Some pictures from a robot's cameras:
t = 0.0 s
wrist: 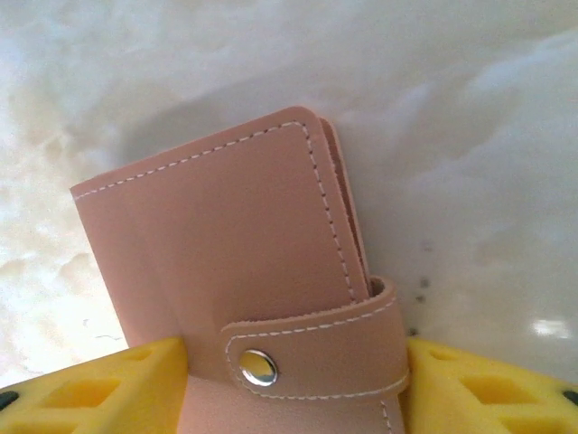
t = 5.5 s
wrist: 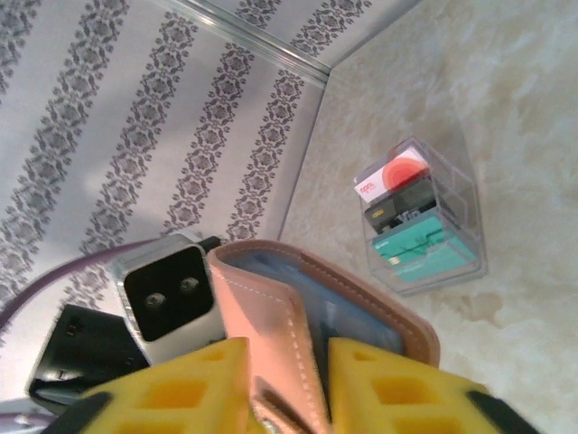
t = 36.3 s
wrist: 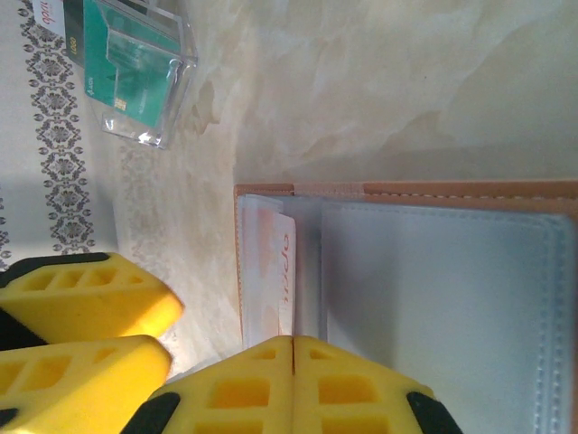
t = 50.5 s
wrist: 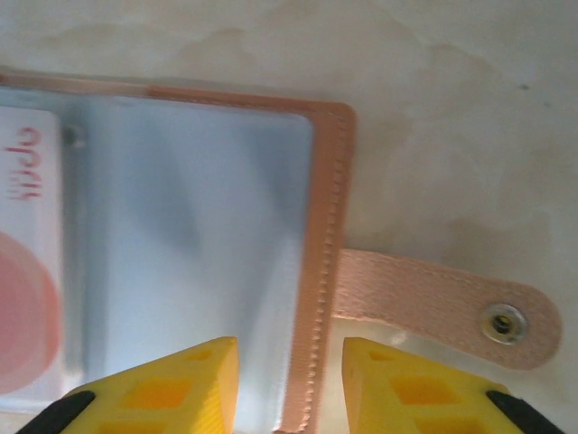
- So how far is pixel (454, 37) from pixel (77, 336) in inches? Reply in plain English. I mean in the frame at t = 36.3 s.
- About 6.2 in apart.
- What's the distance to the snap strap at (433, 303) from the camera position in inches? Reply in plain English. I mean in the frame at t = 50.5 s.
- Looks like 4.1 in.
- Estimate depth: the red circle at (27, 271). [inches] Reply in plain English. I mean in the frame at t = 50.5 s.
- Around 4.0 in.
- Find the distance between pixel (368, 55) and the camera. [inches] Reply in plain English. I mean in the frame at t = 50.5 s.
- I'd say 3.9 in.
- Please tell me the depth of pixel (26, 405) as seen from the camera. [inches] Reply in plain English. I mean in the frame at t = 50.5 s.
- 4.3 in.
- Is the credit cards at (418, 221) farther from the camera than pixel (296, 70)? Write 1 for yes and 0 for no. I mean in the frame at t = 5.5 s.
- 0
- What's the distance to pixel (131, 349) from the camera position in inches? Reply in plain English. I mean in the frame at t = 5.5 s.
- Depth: 9.2 in.
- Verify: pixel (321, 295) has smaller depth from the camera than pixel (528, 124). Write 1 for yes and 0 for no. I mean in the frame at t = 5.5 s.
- 1
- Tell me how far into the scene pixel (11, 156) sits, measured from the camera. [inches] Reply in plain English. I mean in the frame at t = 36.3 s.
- 24.3 in.
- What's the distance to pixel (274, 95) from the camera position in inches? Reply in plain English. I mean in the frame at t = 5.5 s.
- About 32.8 in.
